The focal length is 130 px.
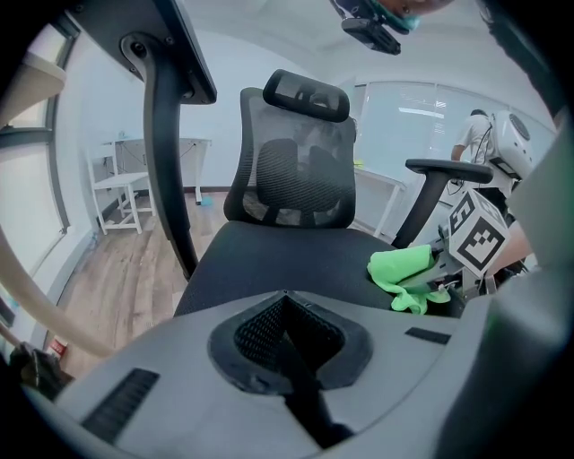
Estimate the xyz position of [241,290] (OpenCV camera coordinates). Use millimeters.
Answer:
(-49, 73, 144)

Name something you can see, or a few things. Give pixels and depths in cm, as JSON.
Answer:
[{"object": "cloth", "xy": [401, 269], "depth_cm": 17.7}, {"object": "seat", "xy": [277, 259], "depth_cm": 22.5}]

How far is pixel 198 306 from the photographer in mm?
106

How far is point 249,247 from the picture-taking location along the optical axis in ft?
0.79

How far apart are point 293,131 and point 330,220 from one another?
0.37 m

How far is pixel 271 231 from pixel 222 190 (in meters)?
2.03

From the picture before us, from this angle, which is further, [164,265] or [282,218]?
[164,265]

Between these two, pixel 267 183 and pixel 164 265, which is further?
pixel 164 265

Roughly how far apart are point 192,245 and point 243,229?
0.12 m

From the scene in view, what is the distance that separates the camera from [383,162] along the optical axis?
1640mm

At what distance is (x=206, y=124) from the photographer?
141.4 cm

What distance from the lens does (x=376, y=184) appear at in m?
1.71

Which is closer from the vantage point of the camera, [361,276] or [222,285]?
[222,285]

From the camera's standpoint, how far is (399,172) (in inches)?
58.51

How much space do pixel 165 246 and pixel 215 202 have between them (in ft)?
3.20

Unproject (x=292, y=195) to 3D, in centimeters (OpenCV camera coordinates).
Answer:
(2.9, -10.6, 45.6)

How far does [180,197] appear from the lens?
0.527 feet

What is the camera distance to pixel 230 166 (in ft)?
6.25
